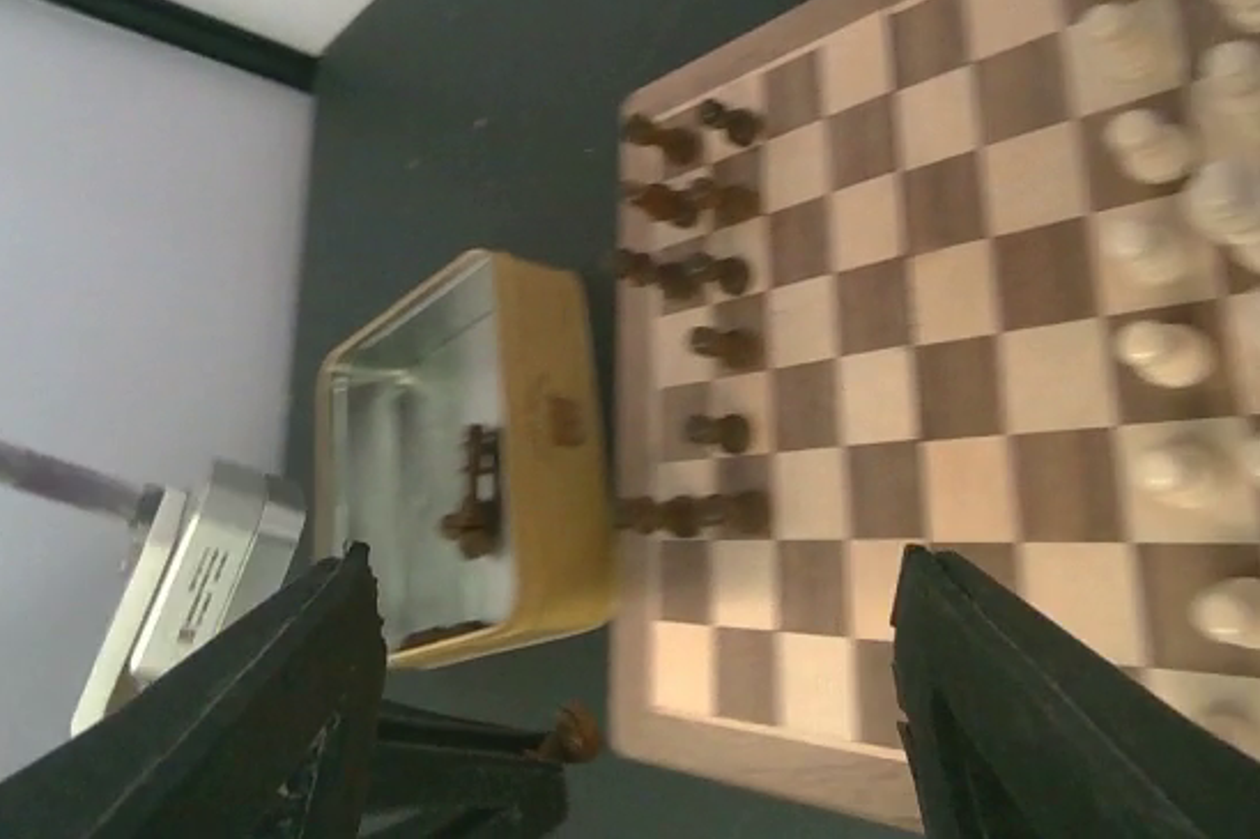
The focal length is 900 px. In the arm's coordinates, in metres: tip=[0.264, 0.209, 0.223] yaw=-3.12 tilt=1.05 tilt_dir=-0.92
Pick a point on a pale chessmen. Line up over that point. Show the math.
Pale chessmen: at (1169, 357)
Where the gripper would land: (1193, 598)
Error right in the picture ≈ 0.010 m (measured in the arm's xy plane; from this camera angle, the point appears left of the landing spot)
Error up in the picture ≈ 0.056 m
Picture right, in the arm's axes = (cos(yaw), sin(yaw)) = (cos(-3.12), sin(-3.12)) = (-1.000, -0.022)
Picture up, in the arm's axes = (-sin(yaw), cos(yaw)) = (0.022, -1.000)
Move = error right × picture right + error up × picture up = 0.010 × (-1.000, -0.022) + 0.056 × (0.022, -1.000) = (-0.009, -0.056) m
Target = tip + move = (0.264, 0.209) + (-0.009, -0.056) = (0.255, 0.153) m
Length of the move = √((-0.009)² + (-0.056)²) = 0.057 m
Already lined up (within 0.02 m)? 0.057 ≥ 0.02, so no
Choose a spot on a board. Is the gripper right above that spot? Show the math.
Board: at (939, 398)
Where the gripper would land: (1193, 598)
Error right in the picture ≈ -0.060 m
Error up in the picture ≈ 0.059 m
Picture right, in the arm's axes = (cos(yaw), sin(yaw)) = (cos(-3.12), sin(-3.12)) = (-1.000, -0.022)
Picture up, in the arm's axes = (-sin(yaw), cos(yaw)) = (0.022, -1.000)
Move = error right × picture right + error up × picture up = -0.060 × (-1.000, -0.022) + 0.059 × (0.022, -1.000) = (0.061, -0.058) m
Target = tip + move = (0.264, 0.209) + (0.061, -0.058) = (0.325, 0.151) m
Length of the move = √(0.061² + (-0.058)²) = 0.084 m
Lined up (within 0.02 m)? 0.084 ≥ 0.02, so no
